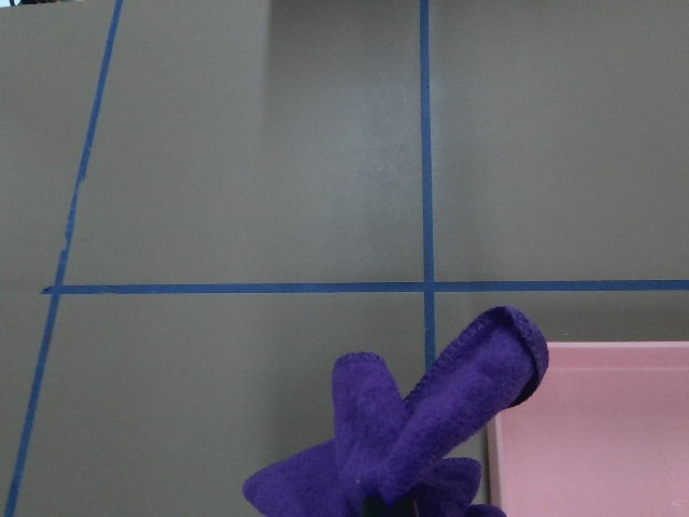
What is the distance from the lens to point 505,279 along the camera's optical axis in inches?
19.40

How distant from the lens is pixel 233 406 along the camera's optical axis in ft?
1.598

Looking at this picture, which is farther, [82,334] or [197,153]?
[197,153]

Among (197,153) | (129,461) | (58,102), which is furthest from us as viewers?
(58,102)

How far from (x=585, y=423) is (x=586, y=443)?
16 millimetres

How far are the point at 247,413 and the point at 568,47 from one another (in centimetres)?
52.6

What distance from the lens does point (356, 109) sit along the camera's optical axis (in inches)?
22.38

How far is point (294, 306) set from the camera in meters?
0.510

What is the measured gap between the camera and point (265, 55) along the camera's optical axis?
605 millimetres

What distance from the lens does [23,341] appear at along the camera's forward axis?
0.531 m

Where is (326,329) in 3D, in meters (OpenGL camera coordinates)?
(-0.019, -0.072, -0.499)

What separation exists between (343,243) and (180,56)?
1.071 ft

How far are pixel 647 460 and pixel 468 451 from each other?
150 mm

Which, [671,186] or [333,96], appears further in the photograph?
[333,96]

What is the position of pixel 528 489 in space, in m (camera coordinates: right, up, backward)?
(0.157, -0.201, -0.430)

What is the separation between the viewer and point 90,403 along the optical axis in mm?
503

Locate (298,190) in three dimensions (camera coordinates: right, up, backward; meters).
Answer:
(-0.052, 0.074, -0.548)

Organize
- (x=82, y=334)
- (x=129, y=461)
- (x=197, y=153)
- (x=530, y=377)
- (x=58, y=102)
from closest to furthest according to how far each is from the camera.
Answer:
(x=530, y=377) → (x=129, y=461) → (x=82, y=334) → (x=197, y=153) → (x=58, y=102)

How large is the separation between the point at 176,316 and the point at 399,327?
23.3 centimetres

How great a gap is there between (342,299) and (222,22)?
39.2 centimetres

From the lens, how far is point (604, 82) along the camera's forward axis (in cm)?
54.2

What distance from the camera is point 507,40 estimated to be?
1.877ft
